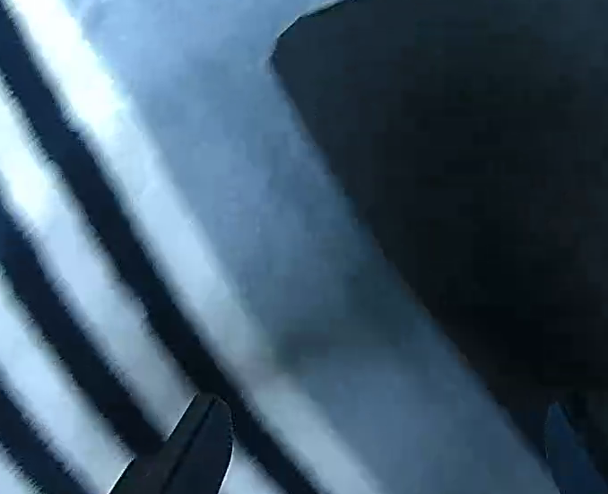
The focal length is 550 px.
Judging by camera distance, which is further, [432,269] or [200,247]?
[432,269]

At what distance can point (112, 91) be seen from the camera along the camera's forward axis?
132 mm

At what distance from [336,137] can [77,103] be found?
0.08m

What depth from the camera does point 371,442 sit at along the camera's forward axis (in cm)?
16.0

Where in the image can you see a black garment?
(576, 183)

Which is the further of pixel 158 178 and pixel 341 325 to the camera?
pixel 341 325

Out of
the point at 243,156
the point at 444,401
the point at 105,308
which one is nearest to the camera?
the point at 105,308

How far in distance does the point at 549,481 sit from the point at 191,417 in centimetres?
17.4

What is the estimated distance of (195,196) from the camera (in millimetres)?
141

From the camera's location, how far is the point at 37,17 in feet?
0.41

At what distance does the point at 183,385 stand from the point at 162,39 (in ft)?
0.30

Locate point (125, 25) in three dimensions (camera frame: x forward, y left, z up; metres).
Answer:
(0.135, 0.050, 0.059)

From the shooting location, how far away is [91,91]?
129mm

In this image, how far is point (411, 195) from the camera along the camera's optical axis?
6.74 inches

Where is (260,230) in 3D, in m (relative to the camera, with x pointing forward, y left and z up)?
(0.150, 0.012, 0.004)

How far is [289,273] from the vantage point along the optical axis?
153 mm

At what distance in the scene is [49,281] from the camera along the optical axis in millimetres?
119

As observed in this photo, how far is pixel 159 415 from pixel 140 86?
0.273 feet
